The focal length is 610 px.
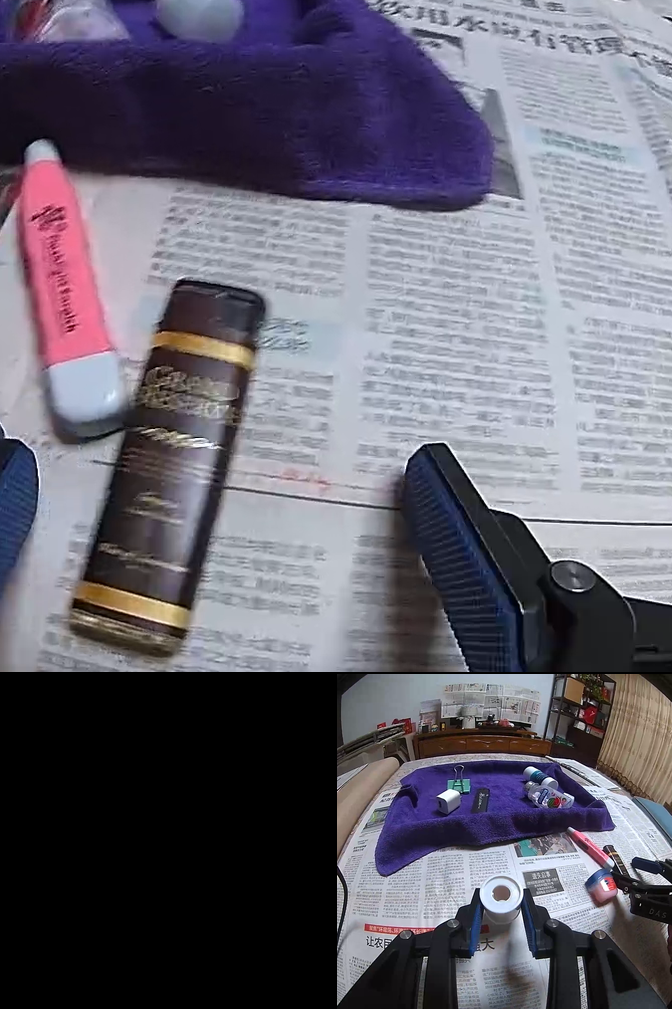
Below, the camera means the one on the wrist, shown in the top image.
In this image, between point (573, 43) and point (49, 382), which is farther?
point (573, 43)

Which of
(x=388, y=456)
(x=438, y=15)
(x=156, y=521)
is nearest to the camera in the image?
(x=156, y=521)

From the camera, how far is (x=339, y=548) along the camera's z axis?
0.391 ft

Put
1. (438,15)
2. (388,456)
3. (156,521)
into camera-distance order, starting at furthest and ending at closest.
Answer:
(438,15)
(388,456)
(156,521)

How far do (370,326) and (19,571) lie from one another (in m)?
0.096

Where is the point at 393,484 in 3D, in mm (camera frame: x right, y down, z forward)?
(13, 31, 128)

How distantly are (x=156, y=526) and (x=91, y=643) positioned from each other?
2.8 cm

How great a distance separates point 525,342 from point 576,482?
1.49 inches

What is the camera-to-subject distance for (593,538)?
0.128 metres

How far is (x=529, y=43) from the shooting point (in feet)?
0.781

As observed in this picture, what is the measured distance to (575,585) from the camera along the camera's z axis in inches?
2.90

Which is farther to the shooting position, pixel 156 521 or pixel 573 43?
pixel 573 43

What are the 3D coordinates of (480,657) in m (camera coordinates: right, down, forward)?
(0.021, 0.044, 0.075)

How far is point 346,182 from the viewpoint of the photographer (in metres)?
0.167

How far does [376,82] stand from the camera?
0.156 metres

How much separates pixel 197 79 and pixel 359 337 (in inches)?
2.99

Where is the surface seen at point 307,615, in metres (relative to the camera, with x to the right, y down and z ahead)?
(-0.004, 0.055, 0.111)

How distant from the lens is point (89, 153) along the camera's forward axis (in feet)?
0.509

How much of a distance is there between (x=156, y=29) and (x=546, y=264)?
0.515 feet

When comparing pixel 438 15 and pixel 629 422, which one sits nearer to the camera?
pixel 629 422

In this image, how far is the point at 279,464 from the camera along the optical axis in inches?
4.99

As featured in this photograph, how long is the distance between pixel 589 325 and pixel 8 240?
158 millimetres

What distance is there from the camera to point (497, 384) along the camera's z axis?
0.476ft
